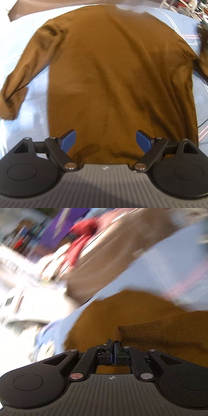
Range to the sheet seen at <168, 269> (cm)?

28.1 centimetres

Has the spot at <160, 252> got more than 20 centimetres of space between it and the camera?

yes

From this vantage point, how far off is the spot at <164, 337> (cm)?

15.6 centimetres

How far into the scene is the spot at <63, 267>, counting from the camera (cm)?

115.2 centimetres

